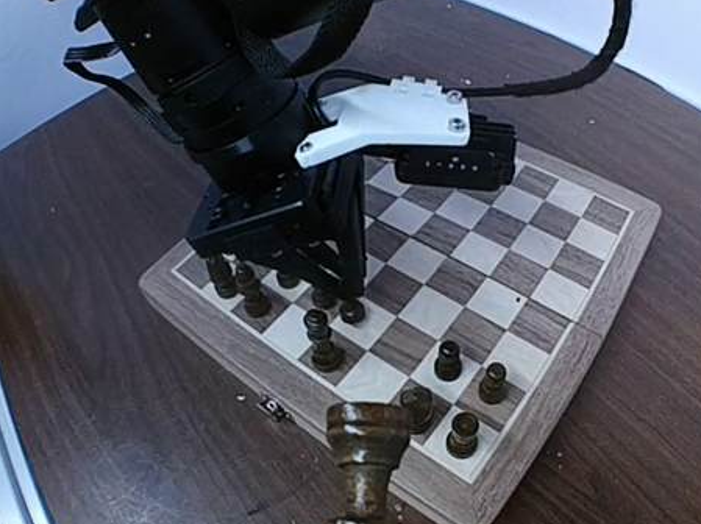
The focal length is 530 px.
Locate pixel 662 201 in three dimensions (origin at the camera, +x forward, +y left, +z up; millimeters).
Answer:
(398, -267, 53)

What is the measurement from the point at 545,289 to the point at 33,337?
388 mm

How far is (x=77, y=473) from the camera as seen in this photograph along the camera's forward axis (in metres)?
0.298

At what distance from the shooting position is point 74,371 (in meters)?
0.350

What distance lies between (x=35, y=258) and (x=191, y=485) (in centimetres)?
28.3

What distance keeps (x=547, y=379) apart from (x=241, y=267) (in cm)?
19.1

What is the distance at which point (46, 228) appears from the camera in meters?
0.461

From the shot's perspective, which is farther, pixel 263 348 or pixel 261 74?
pixel 263 348

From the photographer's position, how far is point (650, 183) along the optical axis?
0.414m

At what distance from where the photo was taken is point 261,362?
0.314m

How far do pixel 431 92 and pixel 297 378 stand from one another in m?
0.177

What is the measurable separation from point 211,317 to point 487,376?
0.181m

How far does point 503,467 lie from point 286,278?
0.582 ft

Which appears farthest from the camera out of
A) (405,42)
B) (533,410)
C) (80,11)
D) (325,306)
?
(405,42)

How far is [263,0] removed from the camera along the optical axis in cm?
16.5

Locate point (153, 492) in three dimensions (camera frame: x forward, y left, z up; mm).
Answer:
(288, 121, -140)

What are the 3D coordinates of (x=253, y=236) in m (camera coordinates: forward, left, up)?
(0.226, 0.042, 0.011)

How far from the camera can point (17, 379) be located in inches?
13.78

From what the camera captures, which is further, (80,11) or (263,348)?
(263,348)

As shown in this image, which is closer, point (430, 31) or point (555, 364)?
point (555, 364)

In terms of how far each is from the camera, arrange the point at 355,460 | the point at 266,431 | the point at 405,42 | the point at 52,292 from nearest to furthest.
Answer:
the point at 355,460 < the point at 266,431 < the point at 52,292 < the point at 405,42

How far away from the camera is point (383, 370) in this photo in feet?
0.991

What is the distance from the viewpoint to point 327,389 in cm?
29.9
